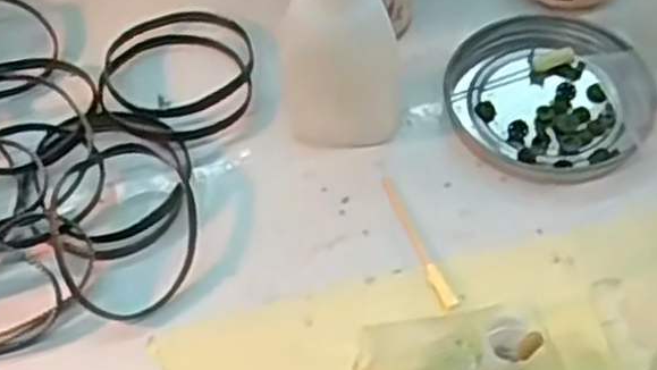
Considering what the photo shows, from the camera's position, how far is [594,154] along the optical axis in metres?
0.34

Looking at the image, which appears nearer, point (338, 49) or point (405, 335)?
point (405, 335)

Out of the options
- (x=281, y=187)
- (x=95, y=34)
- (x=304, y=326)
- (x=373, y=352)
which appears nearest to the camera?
(x=373, y=352)

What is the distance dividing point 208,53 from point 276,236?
0.09 m

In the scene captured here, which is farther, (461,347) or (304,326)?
(304,326)

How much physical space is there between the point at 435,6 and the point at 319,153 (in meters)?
0.09

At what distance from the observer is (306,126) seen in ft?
1.12

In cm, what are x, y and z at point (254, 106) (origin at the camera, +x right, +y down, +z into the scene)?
(-2.9, -3.1, 36.3)

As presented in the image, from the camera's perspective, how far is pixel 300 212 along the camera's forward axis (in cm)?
33.2

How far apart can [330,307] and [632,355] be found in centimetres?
10.0

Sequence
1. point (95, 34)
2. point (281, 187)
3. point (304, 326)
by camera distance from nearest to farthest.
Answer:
1. point (304, 326)
2. point (281, 187)
3. point (95, 34)

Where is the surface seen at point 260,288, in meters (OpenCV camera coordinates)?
(-0.023, 0.036, 0.313)

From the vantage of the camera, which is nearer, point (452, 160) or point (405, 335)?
point (405, 335)

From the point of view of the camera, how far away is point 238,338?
30.2 centimetres

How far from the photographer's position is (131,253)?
32.4 centimetres

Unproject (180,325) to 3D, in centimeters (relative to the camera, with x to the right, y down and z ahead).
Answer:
(-5.0, 4.7, 30.6)

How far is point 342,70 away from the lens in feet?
1.05

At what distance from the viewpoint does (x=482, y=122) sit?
0.35m

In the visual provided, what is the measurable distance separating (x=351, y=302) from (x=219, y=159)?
3.20 inches

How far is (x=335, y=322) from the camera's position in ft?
1.00

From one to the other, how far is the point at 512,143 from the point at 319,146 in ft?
0.24

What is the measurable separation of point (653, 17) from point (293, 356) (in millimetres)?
195

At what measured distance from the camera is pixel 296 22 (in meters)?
0.31
